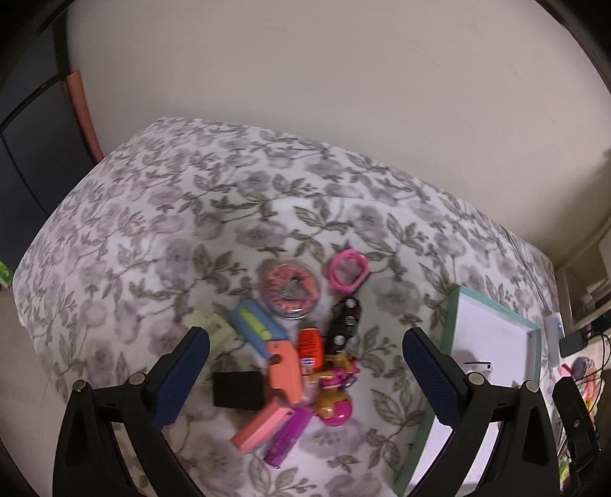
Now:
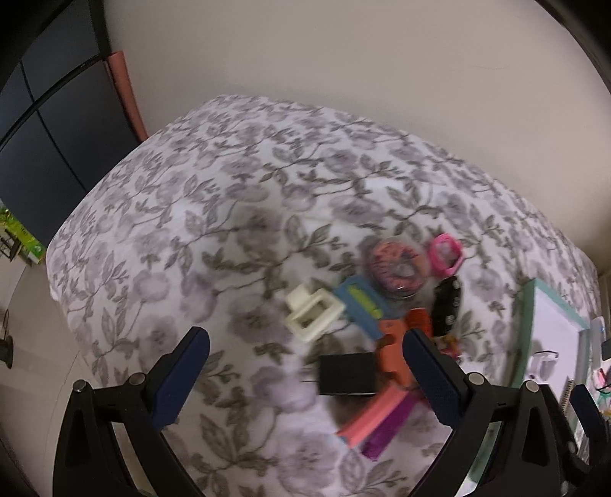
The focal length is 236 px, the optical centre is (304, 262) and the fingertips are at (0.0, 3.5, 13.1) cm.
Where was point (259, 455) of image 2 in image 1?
[181, 456]
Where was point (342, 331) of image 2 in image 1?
[238, 350]
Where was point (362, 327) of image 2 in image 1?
[254, 347]
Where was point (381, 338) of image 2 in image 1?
[270, 357]
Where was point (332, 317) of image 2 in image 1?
[220, 339]
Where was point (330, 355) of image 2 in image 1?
[227, 372]
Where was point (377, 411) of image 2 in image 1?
[263, 424]
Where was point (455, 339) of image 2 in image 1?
[352, 357]
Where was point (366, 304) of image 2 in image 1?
[256, 326]
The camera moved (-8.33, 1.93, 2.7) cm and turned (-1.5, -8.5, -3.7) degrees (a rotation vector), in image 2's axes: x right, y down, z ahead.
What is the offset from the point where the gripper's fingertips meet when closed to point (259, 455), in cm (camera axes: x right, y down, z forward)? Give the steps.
In image 1: (181, 456)
Lens distortion: too large to triangulate
Estimated depth ≈ 17.0 cm
Right of the camera ≈ -4.4 cm
Down from the camera ≈ 18.8 cm
Offset = (right, down, depth) - fingertips = (-4.4, 18.8, 17.0) - (0.0, 3.5, 13.1) = (-4.4, 15.3, 3.9) cm
Is that point where the fingertips would close? no
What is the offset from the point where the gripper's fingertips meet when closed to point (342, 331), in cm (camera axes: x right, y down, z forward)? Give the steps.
In image 1: (238, 350)
Lens distortion: too large to triangulate
Estimated depth ≈ 23.5 cm
Right of the camera ≈ 4.0 cm
Down from the camera ≈ 7.1 cm
Offset = (right, down, depth) - fingertips = (4.0, 7.1, 23.5) - (0.0, 3.5, 13.1) = (4.0, 3.6, 10.4) cm
Is that point where the fingertips would close? no
